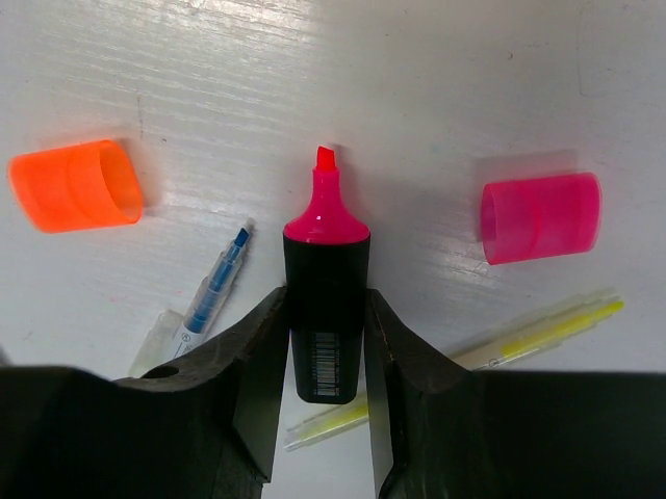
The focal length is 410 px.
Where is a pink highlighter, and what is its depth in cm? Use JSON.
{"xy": [327, 243], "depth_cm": 12.5}
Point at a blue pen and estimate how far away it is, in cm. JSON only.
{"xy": [213, 290], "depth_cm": 14.7}
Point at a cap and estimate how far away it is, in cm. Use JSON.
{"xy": [77, 187], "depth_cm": 12.1}
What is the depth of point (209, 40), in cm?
11.3
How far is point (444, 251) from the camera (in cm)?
14.0
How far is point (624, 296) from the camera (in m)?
0.145
